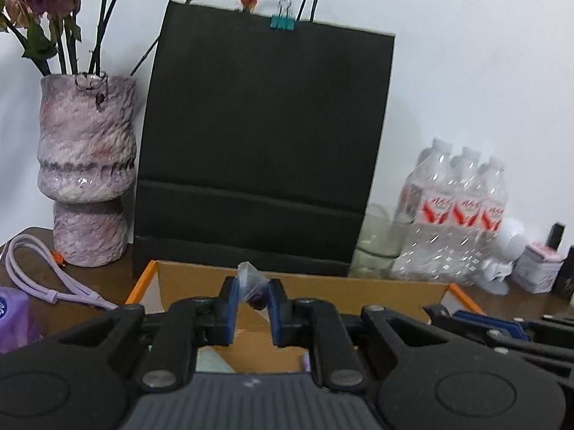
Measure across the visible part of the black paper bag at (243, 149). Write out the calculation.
Real size ≈ 25.2 cm
Edge pixels: (142, 135), (374, 169)
Size in pixels = sqrt((374 - 142)^2 + (169 - 135)^2) = 234 px
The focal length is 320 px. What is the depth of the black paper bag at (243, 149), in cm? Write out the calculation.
Depth = focal length * real size / size in pixels = 320 * 25.2 / 234 = 34.5 cm
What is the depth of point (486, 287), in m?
0.457
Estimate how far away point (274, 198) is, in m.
0.348
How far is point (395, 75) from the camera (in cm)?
41.0
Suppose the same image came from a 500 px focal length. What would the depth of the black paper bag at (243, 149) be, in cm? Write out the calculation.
Depth = focal length * real size / size in pixels = 500 * 25.2 / 234 = 53.8 cm
